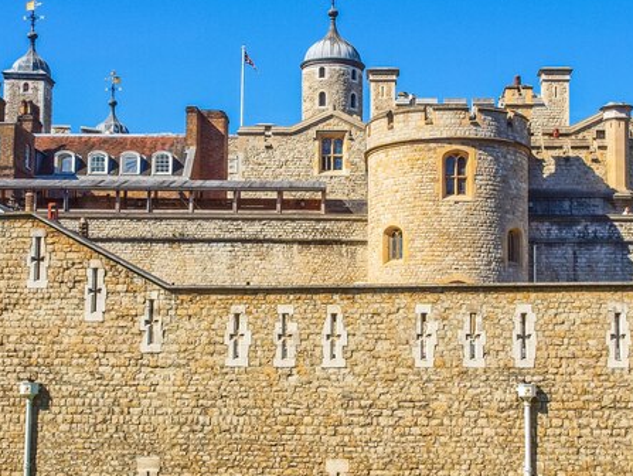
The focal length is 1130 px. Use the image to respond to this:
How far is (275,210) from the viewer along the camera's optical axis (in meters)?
36.4

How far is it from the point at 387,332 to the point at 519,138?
11.0 metres

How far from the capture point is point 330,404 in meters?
22.4

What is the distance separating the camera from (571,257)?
34.3 m

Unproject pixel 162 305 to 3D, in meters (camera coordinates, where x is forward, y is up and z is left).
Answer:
(22.90, -1.35, 3.10)

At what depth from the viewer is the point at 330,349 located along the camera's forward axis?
73.9 ft

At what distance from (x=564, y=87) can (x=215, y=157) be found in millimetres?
14312

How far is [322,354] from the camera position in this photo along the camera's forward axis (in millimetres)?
22508

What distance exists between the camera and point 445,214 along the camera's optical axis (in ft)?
98.8

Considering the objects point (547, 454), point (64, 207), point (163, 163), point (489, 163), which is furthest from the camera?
point (163, 163)

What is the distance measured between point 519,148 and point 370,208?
4.49m

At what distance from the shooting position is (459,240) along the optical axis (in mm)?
30057

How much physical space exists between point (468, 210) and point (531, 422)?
9325mm

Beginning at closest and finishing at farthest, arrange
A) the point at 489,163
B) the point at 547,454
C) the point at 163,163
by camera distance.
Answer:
the point at 547,454 < the point at 489,163 < the point at 163,163

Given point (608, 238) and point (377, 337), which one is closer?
point (377, 337)

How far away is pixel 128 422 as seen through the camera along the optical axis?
2275 centimetres

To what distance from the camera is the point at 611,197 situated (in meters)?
38.1

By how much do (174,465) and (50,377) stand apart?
10.2 ft

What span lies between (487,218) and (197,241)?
8844mm

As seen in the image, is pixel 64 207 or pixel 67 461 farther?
pixel 64 207

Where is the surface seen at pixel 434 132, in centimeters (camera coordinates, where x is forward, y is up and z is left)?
(3054, 284, -317)

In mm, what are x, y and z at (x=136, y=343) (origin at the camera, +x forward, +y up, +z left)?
(22897, -2121, 3614)

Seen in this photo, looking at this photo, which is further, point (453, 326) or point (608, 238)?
point (608, 238)
